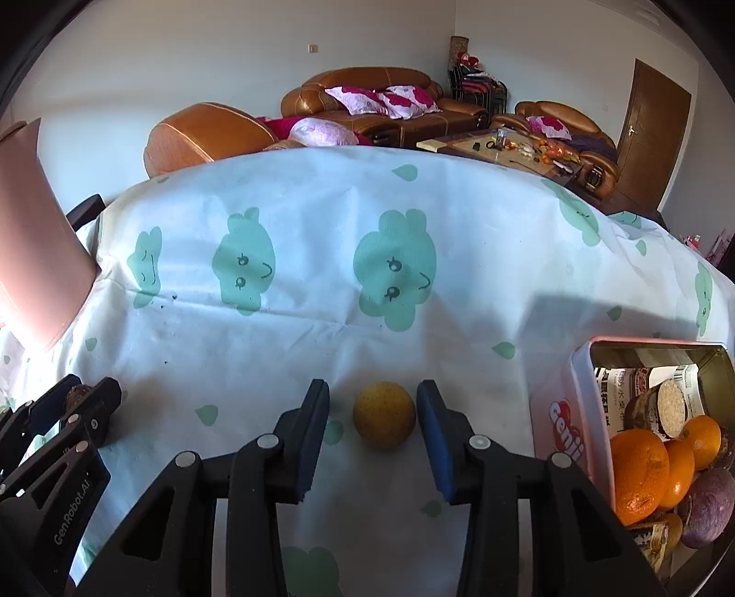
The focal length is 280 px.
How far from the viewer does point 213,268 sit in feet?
0.521

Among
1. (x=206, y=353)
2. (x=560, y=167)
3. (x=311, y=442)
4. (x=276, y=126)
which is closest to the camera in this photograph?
(x=311, y=442)

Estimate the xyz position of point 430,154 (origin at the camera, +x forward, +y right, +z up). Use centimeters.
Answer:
(14.5, 3.5, 9.6)

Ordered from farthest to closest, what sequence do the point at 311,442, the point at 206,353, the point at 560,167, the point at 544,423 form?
the point at 560,167 > the point at 206,353 > the point at 544,423 > the point at 311,442

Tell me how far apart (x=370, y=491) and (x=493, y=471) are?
5.8cm

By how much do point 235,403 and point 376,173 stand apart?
0.141m

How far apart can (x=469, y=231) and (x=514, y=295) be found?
4.3 centimetres

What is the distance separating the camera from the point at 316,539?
0.084 meters

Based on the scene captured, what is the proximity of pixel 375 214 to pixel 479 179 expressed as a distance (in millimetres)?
62

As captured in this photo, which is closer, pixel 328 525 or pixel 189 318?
pixel 328 525

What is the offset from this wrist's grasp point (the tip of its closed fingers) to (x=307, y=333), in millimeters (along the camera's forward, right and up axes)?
(18, -35, 27)

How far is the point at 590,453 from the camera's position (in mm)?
67

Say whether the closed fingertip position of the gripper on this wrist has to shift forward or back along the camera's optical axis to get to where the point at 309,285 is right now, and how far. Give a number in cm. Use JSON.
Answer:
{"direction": "forward", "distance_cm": 2.7}

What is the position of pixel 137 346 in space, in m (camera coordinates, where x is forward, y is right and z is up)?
(0.139, -0.155, -0.020)

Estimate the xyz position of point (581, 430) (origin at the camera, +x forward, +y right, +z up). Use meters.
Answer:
(0.075, 0.077, -0.042)

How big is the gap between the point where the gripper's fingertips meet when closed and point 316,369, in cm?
3.0

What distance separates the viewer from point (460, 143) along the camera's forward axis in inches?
52.23

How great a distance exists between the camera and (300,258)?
0.504 ft

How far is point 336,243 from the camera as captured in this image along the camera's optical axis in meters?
0.149

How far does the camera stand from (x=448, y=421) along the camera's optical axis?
0.085m

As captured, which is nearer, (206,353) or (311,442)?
(311,442)

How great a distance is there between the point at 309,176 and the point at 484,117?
352.1 cm

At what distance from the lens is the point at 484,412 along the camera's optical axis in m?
0.119

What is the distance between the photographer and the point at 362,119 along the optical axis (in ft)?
5.175

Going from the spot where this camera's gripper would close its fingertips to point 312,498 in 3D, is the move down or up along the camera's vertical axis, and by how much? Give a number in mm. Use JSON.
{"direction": "down", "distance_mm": 37}

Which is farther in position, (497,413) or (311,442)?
(497,413)

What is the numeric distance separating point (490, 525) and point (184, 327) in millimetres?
182
